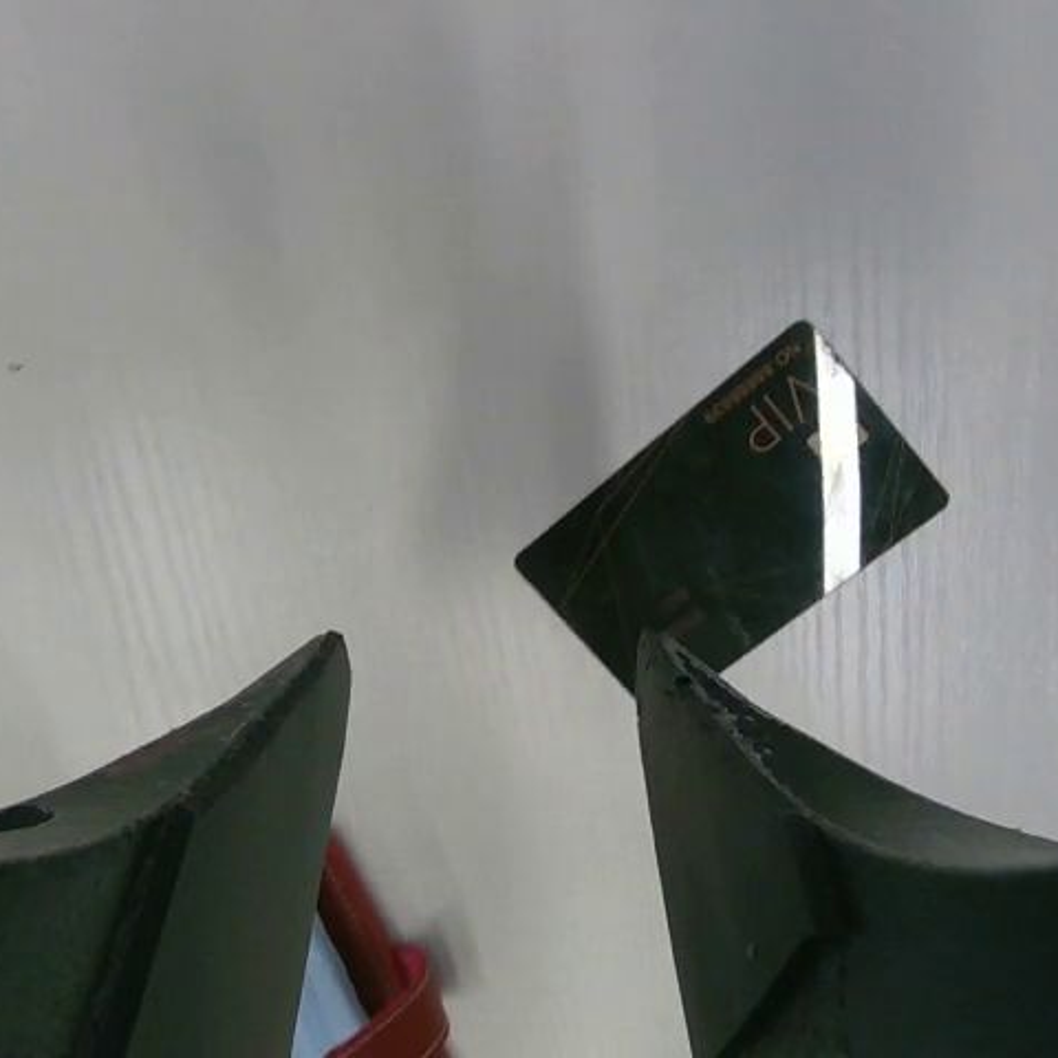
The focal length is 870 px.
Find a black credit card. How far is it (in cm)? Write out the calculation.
Pixel: (735, 519)
Edge pixels: (589, 649), (878, 407)
Size in pixels = sqrt((878 - 589)^2 + (649 - 407)^2) = 377 px
Physical size: about 8.5 cm
Distance = focal length * physical size / size in pixels = 870 * 8.5 / 377 = 19.6 cm
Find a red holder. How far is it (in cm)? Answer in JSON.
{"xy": [378, 970], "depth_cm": 23.6}
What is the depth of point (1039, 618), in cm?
19.6
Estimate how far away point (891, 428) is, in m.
0.188
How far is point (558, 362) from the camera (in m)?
0.192
